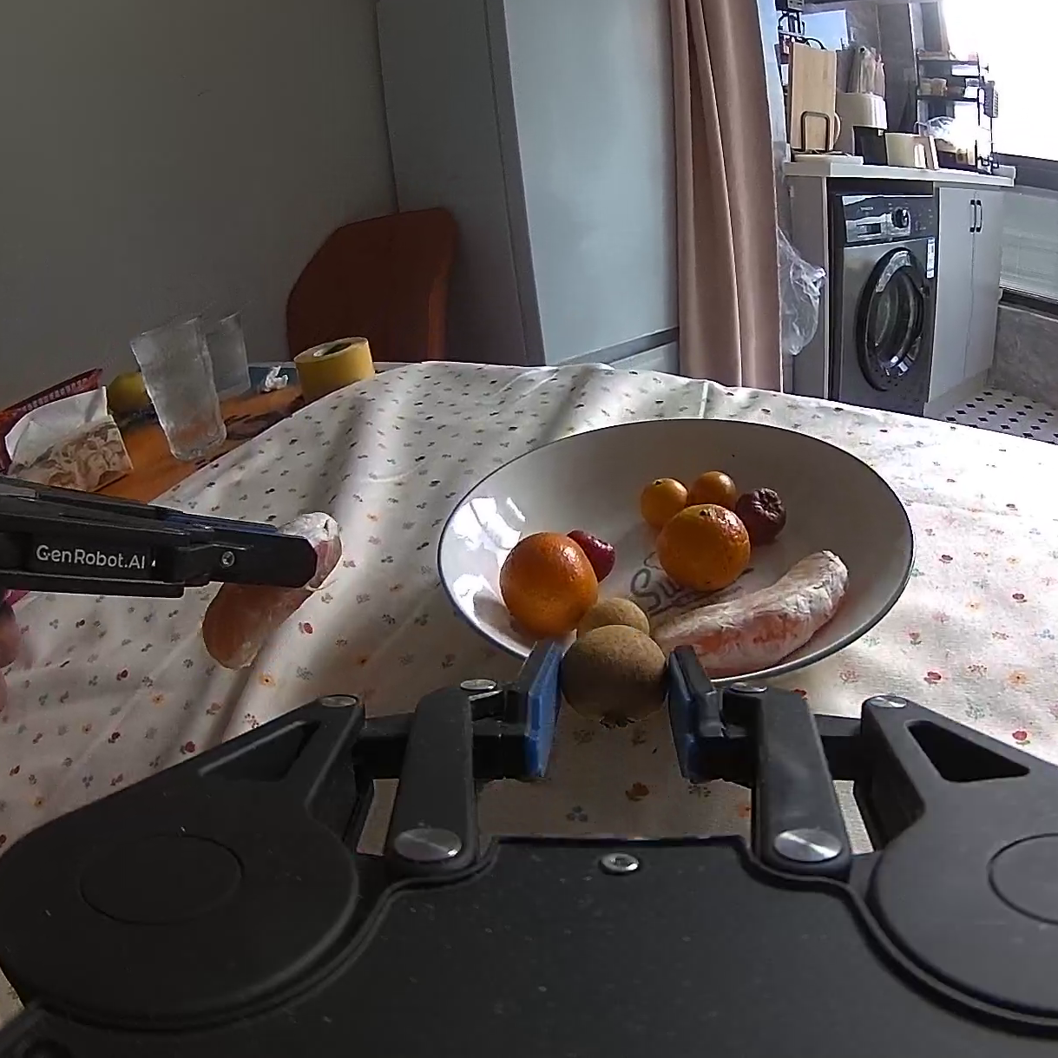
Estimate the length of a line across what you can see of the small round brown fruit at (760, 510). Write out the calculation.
True size ≈ 2.5 cm
Opposite edges: (751, 491), (775, 538)
Size in pixels = √((775 - 751)² + (538 - 491)²) = 53 px
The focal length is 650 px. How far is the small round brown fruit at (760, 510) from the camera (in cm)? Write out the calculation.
Distance from the camera = focal length · true size / size in pixels = 650 · 2.5 / 53 = 30.7 cm
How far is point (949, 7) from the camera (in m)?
1.876
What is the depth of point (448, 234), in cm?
111.4
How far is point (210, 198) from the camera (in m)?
1.042
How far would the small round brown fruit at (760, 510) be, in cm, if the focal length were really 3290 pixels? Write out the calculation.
Distance from the camera = focal length · true size / size in pixels = 3290 · 2.5 / 53 = 155.2 cm
